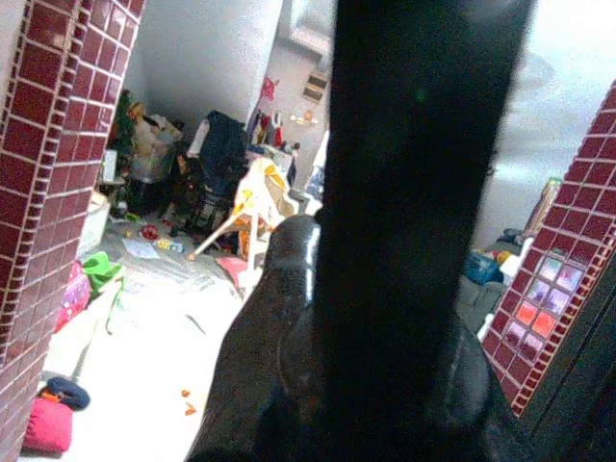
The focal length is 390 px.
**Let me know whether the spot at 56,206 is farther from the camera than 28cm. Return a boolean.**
true

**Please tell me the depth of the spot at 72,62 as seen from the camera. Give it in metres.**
0.497m from the camera.

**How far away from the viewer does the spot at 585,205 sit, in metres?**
It's roughly 0.709m from the lens.

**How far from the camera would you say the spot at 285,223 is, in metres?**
Its depth is about 0.095m.

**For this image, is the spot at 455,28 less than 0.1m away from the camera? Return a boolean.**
true

